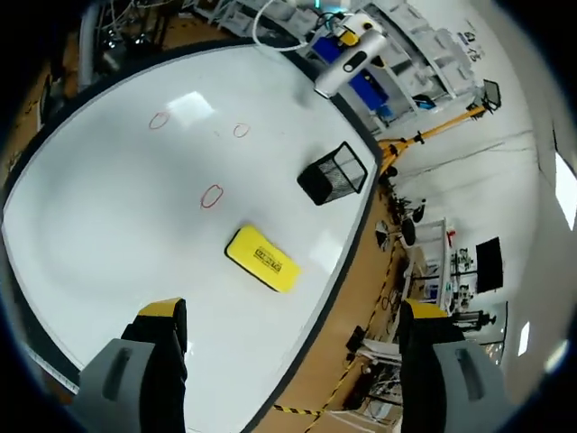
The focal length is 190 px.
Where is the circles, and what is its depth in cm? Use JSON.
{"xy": [213, 198], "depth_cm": 25.6}
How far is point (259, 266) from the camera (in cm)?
24.7
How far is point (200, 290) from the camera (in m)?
0.215
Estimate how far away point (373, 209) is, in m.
2.043
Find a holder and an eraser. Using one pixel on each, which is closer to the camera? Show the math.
Holder: pixel (334, 172), depth ~ 29.8 cm
Eraser: pixel (261, 260), depth ~ 25.1 cm
Depths: 25.1 < 29.8
Answer: eraser
